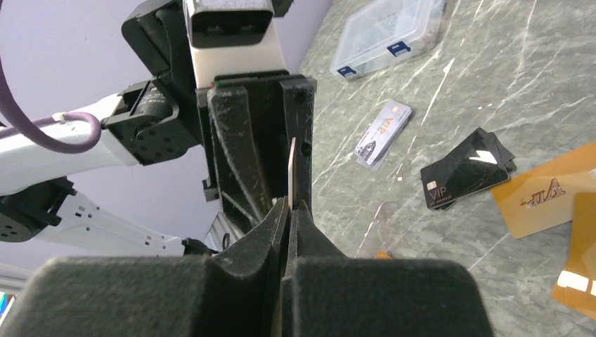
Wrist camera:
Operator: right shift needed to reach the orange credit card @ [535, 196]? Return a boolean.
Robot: True
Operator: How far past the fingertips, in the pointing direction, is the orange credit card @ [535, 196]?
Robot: 67 millimeters.
